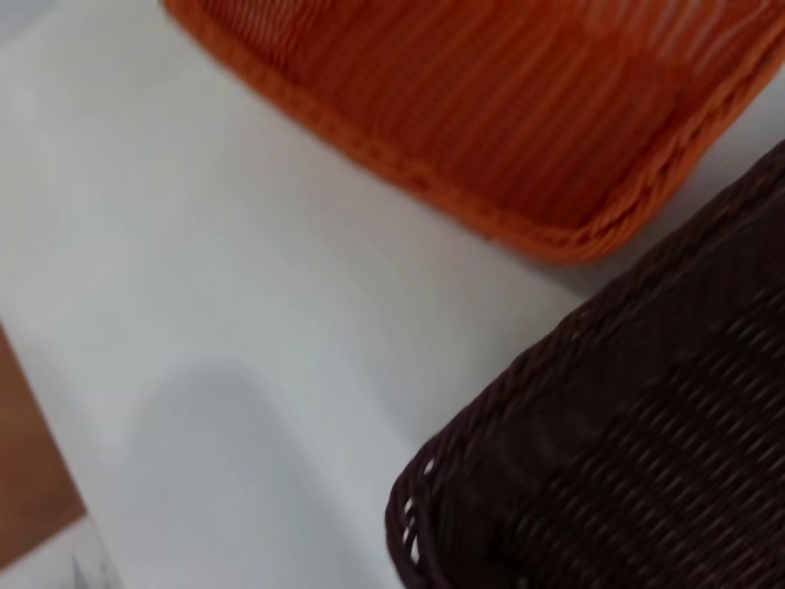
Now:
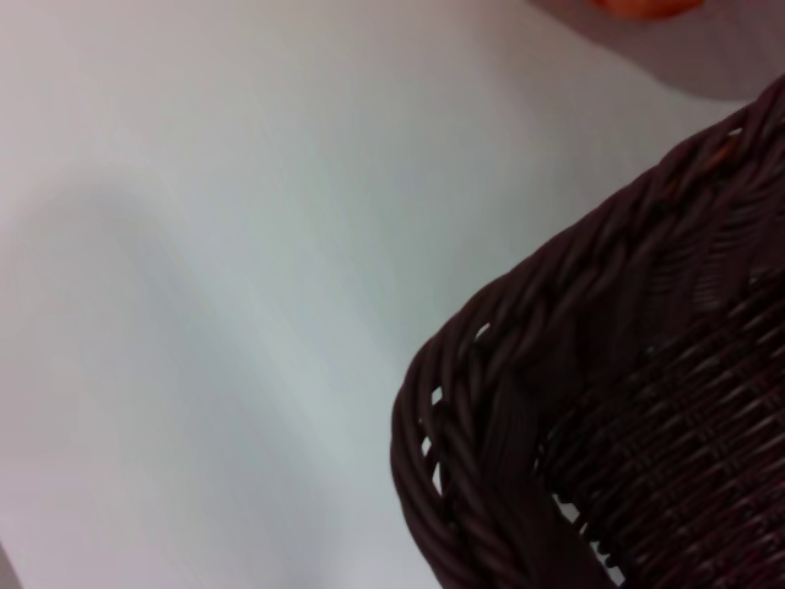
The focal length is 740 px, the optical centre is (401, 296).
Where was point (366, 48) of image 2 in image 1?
[390, 270]
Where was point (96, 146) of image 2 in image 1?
[212, 339]
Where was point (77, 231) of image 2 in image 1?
[198, 396]
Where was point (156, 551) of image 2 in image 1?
out of view
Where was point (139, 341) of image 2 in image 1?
[238, 471]
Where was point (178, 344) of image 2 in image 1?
[265, 471]
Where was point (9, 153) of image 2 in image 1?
[153, 346]
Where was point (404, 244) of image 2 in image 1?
[418, 397]
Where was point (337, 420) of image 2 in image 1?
[376, 522]
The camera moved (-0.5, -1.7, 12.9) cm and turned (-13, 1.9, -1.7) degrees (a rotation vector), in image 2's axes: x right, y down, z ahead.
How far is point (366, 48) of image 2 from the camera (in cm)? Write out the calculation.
In image 1: (390, 270)
Lens distortion: small
Without the rotation = (390, 270) rotated by (13, -1.9, 1.7) degrees = (368, 97)
Disparity in y = 97 - 48 = 49 px
Pixels from centre = 97 - 296 = -199 px
Depth = (focal length × move down - pixels from centre × move ahead) / disparity = (740 × (-1.7) - (-199) × 12.9) / 49 = (-1258 - (-2567.1)) / 49 = 1309.1 / 49 = 26.7 cm
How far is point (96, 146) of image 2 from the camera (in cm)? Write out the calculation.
In image 1: (212, 339)
Lens distortion: small
Without the rotation = (212, 339) rotated by (13, -1.9, 1.7) degrees = (184, 163)
Disparity in x = 184 - 96 = 88 px
Pixels from centre = 184 - 401 = -217 px
Depth = (focal length × move right - pixels from centre × move ahead) / disparity = (740 × (-0.5) - (-217) × 12.9) / 88 = (-370 - (-2799.3)) / 88 = 2429.3 / 88 = 27.6 cm
